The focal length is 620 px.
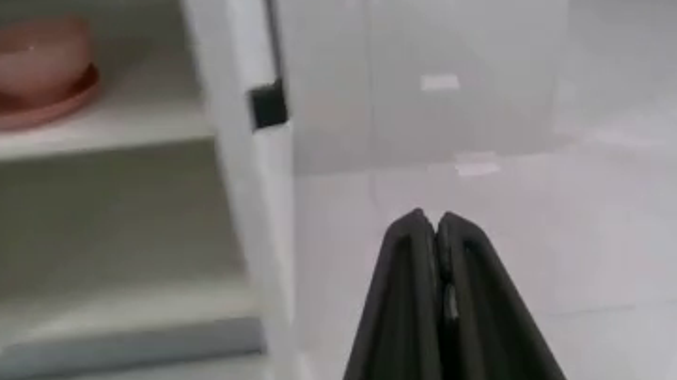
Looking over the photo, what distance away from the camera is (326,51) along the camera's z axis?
4.075 ft

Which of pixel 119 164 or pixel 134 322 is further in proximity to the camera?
pixel 119 164

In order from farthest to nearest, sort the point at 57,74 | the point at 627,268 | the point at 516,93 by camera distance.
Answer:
the point at 516,93
the point at 627,268
the point at 57,74

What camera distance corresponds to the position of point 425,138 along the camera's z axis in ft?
4.49

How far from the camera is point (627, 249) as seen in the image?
1.02 metres

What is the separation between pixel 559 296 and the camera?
37.69 inches

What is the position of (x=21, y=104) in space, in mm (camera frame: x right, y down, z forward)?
(-369, -97, 770)

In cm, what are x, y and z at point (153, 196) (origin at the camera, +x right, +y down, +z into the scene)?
(-30.5, 1.5, 106.6)

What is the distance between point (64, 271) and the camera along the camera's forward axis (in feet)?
3.15

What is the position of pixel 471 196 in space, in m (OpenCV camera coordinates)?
(0.263, 0.016, 1.194)

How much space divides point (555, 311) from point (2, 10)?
103.6 cm

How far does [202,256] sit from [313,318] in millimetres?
197

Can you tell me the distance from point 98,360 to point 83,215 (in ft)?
0.80

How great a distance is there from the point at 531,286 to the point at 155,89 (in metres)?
0.64

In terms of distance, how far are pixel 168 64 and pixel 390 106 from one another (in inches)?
22.44

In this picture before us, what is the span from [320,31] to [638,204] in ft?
2.26

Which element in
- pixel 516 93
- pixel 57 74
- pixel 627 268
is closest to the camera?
pixel 57 74

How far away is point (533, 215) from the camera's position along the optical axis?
1129 millimetres

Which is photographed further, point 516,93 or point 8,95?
point 516,93

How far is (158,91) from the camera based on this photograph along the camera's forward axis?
0.80 m

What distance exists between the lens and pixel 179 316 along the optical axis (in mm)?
863

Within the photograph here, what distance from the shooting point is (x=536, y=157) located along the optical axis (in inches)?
50.67

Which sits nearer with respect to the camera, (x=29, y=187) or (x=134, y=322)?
(x=134, y=322)
